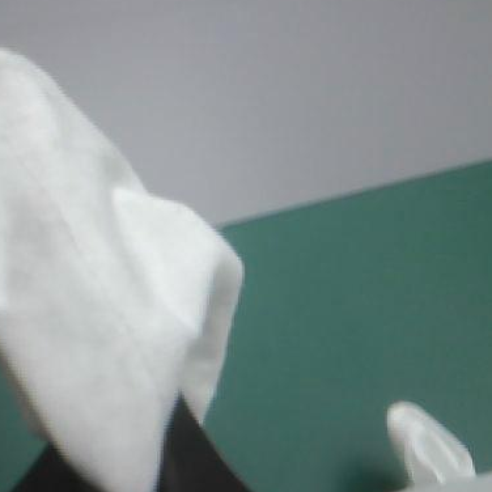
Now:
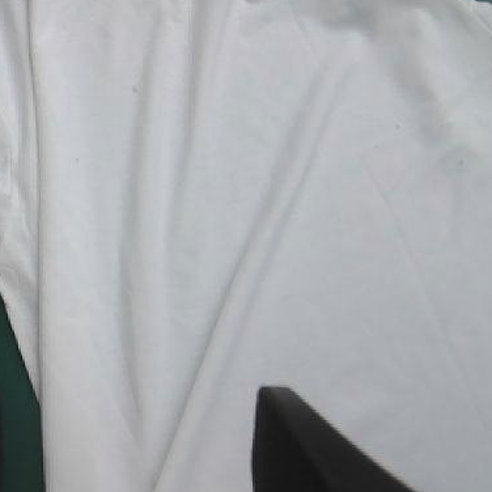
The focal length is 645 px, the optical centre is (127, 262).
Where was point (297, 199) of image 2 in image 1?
out of view
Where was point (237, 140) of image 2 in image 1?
out of view
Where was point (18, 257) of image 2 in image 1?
out of view
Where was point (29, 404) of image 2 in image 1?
out of view
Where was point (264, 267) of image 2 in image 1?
out of view
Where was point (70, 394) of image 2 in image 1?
out of view
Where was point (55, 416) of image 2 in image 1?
out of view
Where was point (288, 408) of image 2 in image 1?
on the gripper
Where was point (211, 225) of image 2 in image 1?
out of view
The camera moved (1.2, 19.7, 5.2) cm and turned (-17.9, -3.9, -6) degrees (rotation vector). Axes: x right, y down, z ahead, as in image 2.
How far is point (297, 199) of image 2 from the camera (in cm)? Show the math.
Same point in image 1: out of view, so can't triangulate
Depth by eye ≈ 42.8 cm
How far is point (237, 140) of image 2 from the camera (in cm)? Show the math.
Same point in image 1: out of view, so can't triangulate
Depth by eye ≈ 43.8 cm
